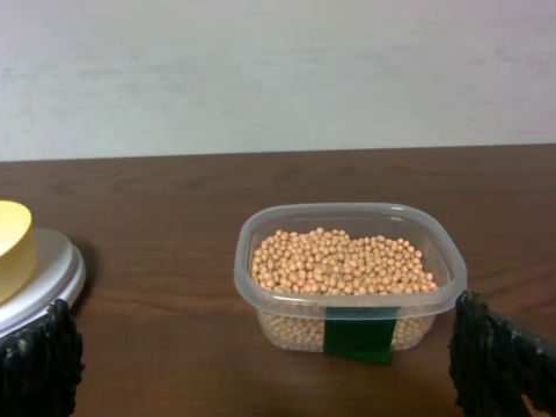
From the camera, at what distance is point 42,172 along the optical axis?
59.4cm

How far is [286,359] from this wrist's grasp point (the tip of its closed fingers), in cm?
20.2

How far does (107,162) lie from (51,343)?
588 mm

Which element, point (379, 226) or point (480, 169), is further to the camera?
point (480, 169)

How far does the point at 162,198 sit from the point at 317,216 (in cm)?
25.6

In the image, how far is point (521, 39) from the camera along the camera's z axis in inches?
20.52

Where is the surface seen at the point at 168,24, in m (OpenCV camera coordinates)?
(-0.154, -0.258, 0.515)

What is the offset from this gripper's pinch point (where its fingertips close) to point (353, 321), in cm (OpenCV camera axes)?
(5.4, 3.9, 15.3)

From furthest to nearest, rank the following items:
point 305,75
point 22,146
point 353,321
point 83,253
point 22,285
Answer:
point 22,146 > point 305,75 > point 83,253 > point 22,285 > point 353,321

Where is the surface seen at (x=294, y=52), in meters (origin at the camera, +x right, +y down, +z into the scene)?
(0.023, -0.222, 0.534)

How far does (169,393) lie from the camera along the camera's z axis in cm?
26.1

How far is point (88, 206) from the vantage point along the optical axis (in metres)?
0.489

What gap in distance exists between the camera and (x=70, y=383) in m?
0.089

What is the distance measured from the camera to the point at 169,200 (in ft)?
1.620

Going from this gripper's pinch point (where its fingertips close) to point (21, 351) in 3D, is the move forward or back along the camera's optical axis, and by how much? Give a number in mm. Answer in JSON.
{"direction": "back", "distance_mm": 21}

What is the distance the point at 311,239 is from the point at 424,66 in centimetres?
37.0

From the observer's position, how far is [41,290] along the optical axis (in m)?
0.301

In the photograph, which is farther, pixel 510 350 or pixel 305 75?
pixel 305 75

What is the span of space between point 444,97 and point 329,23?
20.2 cm

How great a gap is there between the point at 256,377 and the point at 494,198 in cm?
35.8

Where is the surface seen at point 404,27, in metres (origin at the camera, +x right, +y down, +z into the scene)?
(0.172, -0.246, 0.516)

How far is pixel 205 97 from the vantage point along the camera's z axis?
568 millimetres

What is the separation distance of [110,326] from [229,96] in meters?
0.377

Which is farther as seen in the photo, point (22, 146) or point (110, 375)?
point (22, 146)

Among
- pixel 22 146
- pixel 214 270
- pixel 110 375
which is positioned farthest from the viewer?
pixel 22 146

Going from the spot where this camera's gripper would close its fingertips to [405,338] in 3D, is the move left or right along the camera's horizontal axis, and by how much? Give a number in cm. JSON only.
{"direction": "right", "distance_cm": 9.4}

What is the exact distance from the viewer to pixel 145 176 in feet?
1.837
